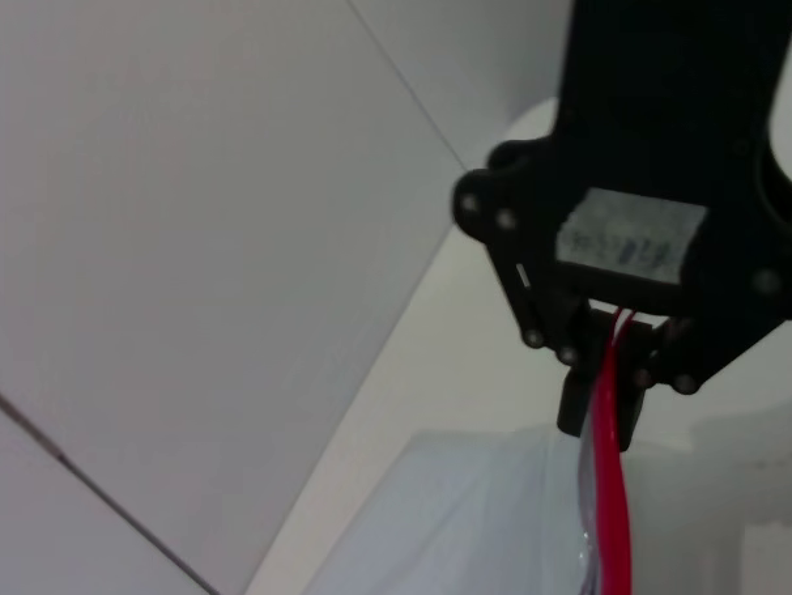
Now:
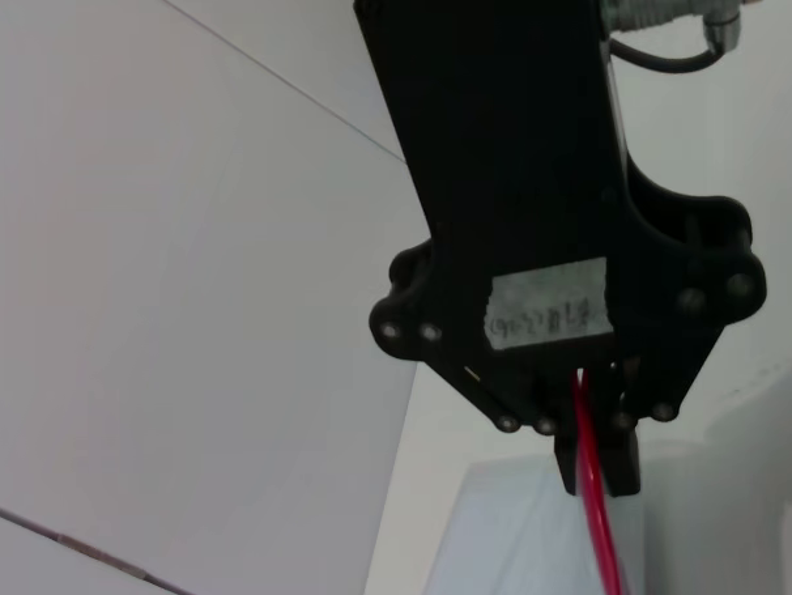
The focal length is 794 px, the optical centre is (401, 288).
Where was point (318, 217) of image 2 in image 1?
[344, 144]
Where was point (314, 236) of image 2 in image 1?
[334, 160]
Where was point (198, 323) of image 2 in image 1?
[197, 202]
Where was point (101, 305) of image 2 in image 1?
[110, 148]
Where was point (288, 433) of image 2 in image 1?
[249, 342]
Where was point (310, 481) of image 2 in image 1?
[255, 397]
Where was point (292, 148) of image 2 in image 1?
[341, 66]
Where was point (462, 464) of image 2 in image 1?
[414, 429]
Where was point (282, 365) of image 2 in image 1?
[265, 274]
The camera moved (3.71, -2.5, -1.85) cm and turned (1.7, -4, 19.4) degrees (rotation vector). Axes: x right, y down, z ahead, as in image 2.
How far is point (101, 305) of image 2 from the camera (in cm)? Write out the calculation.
Same point in image 1: (110, 148)
Lens distortion: small
With the camera's turn undone = (110, 148) rotated by (-1.7, 4, -19.4) degrees = (146, 267)
Shift in x = 146 - 101 = 45 px
Pixels from centre = 146 - 401 = -255 px
Depth = (focal length * move right - pixels from centre * move ahead) / shift = (794 * 3.71 - (-255) * (-1.85)) / 45 = (2945.74 - 471.75) / 45 = 2473.99 / 45 = 55.0 cm
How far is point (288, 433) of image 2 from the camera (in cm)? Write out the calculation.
Same point in image 1: (249, 342)
Lens distortion: small
With the camera's turn undone = (249, 342) rotated by (-1.7, 4, -19.4) degrees = (335, 403)
Shift in x = 335 - 288 = 47 px
Pixels from centre = 335 - 401 = -66 px
Depth = (focal length * move right - pixels from centre * move ahead) / shift = (794 * 3.71 - (-66) * (-1.85)) / 47 = (2945.74 - 122.1) / 47 = 2823.64 / 47 = 60.1 cm
